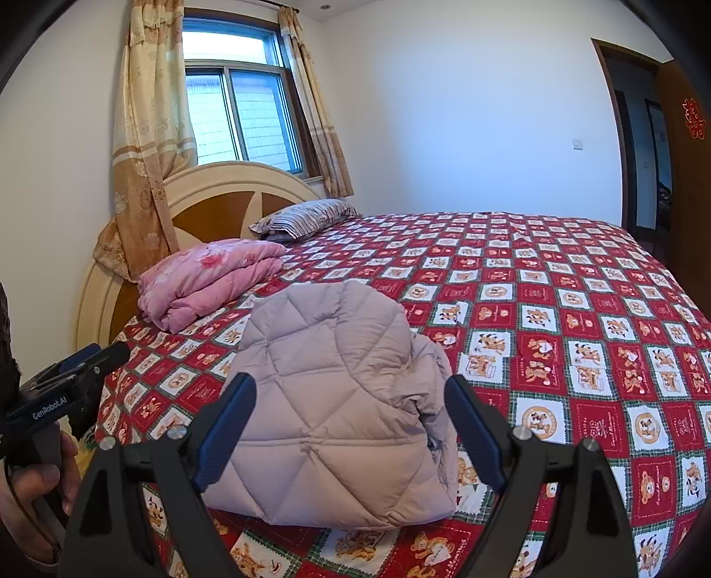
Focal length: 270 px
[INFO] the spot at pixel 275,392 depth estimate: 262 millimeters.
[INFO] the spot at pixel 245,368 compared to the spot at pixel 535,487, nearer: The spot at pixel 535,487.
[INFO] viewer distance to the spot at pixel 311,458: 197 millimeters.
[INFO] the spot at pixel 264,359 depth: 330 millimeters.
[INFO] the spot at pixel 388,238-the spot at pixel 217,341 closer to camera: The spot at pixel 217,341.
